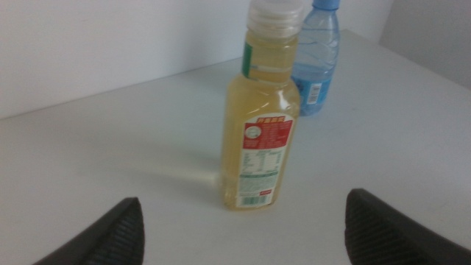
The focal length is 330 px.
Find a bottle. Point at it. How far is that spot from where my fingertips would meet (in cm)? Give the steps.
Where the fingertips would meet: at (249, 213), depth ≈ 11.9 cm
Bottle: at (262, 99), depth ≈ 25.7 cm
Ahead = object depth - fingertip depth = 25.7 - 11.9 = 13.8 cm
Right of the fingertips ≈ 1.4 cm
Down from the fingertips ≈ -5.5 cm
Total distance = sqrt(ahead^2 + right^2 + down^2) = sqrt(13.8^2 + 1.4^2 + (-5.5)^2) = 14.9 cm
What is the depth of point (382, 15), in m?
0.797
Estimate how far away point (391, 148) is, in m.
0.445
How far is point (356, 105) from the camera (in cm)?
51.9
